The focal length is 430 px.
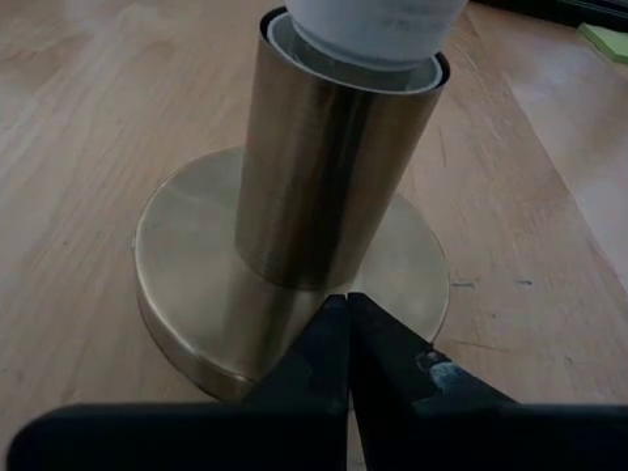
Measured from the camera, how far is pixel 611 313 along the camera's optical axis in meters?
0.191

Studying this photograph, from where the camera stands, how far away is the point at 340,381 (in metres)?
0.063

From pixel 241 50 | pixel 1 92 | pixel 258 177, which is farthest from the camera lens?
pixel 241 50

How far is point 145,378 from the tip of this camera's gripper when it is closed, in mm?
58

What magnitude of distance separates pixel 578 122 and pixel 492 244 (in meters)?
0.190

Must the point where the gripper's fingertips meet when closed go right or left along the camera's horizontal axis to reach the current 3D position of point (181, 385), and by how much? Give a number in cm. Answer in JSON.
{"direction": "left", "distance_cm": 4.5}

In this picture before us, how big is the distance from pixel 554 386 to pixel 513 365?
0.63 inches

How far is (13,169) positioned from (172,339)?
11.2 centimetres

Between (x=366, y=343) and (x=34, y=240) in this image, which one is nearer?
(x=366, y=343)

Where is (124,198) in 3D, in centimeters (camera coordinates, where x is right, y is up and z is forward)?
(-7.6, 1.5, 16.8)

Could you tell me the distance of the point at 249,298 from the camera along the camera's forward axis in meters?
0.117

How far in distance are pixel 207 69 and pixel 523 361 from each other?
223 millimetres

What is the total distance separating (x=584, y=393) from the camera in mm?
158

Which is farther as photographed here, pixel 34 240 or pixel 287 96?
pixel 34 240

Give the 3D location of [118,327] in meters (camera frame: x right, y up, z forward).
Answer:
(-0.058, -0.027, 0.124)

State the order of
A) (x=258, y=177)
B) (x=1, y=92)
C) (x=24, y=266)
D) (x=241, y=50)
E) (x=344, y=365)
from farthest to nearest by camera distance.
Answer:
(x=241, y=50), (x=1, y=92), (x=24, y=266), (x=258, y=177), (x=344, y=365)

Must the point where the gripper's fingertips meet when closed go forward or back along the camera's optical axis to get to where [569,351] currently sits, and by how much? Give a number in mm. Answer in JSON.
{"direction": "forward", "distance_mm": 61}

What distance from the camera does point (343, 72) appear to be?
0.081m

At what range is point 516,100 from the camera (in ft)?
1.081

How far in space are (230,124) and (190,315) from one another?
134 millimetres

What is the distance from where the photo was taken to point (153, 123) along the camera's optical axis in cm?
20.5

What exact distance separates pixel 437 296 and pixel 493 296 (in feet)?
0.203

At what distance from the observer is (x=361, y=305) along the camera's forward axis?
9.6 centimetres

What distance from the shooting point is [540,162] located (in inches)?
10.67

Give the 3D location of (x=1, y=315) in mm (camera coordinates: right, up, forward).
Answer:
(-95, -24, 125)

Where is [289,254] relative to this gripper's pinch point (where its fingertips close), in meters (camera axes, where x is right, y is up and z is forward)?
(-0.015, 0.015, 0.002)

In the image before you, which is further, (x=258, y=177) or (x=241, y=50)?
(x=241, y=50)
